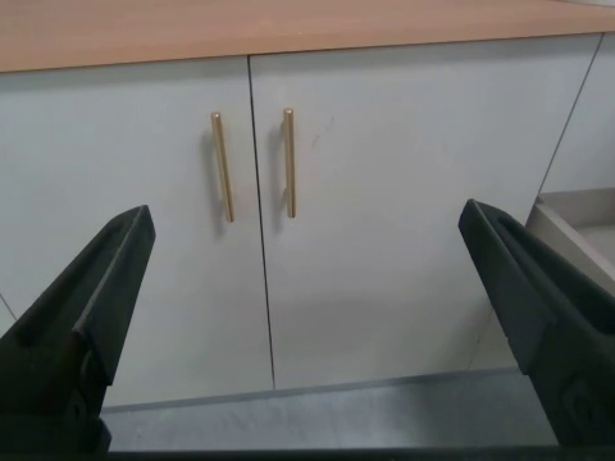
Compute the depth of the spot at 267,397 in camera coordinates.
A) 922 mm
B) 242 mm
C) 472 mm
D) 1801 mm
A) 922 mm
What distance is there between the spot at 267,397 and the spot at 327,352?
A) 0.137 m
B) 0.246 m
B) 0.246 m
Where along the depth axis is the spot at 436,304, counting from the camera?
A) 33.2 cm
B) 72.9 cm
B) 72.9 cm
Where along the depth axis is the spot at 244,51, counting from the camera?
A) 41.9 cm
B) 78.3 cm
A) 41.9 cm
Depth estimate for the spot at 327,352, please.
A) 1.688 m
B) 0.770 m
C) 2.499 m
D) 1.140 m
B) 0.770 m
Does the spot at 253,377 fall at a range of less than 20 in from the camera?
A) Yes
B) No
B) No
